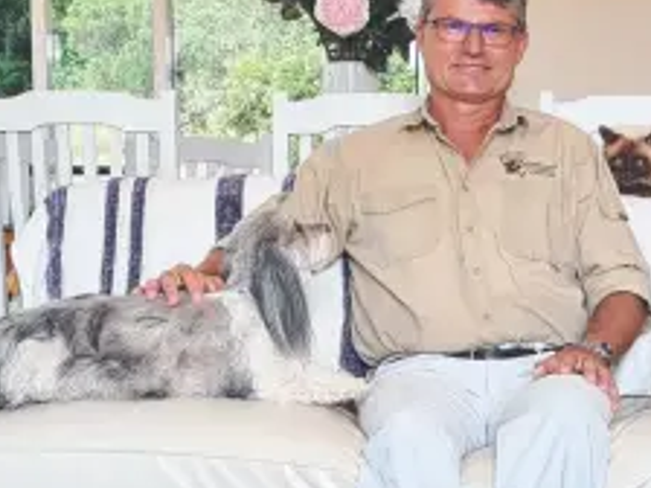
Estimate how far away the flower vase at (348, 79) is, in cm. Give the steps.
Opposite edges: (322, 76), (380, 76)
True span ≈ 13.6 cm
Span in pixels = 380 − 322 = 58 px
Focal length ≈ 1850 px
Depth = focal length × true span ÷ span in pixels = 1850 × 13.6 ÷ 58 = 433.8 cm
